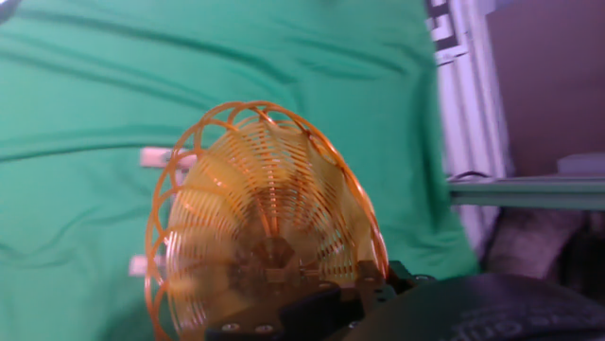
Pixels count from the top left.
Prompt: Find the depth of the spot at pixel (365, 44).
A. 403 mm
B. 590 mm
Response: B.

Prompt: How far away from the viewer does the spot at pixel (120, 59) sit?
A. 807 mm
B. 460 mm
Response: B.

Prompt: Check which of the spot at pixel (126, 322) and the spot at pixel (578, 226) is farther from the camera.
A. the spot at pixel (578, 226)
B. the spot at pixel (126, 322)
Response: A.

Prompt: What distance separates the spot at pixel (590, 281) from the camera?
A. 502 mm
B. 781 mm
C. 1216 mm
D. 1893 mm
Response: B.

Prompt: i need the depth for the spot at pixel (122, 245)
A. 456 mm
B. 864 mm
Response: A.

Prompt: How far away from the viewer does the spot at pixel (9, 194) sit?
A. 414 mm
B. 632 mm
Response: A.

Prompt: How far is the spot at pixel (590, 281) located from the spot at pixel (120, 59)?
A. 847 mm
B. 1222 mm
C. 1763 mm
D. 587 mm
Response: A.

